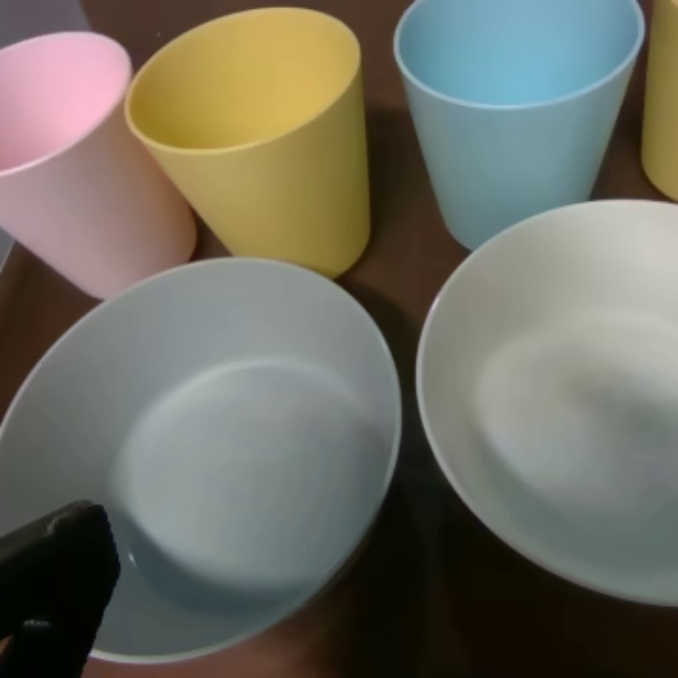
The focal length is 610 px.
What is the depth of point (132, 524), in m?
0.206
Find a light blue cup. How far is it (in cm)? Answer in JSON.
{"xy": [513, 64], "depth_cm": 23.8}
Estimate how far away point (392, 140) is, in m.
0.296
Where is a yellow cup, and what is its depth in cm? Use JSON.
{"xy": [245, 110], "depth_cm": 24.1}
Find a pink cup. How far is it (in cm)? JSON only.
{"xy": [23, 140], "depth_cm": 24.1}
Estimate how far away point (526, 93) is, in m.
0.246
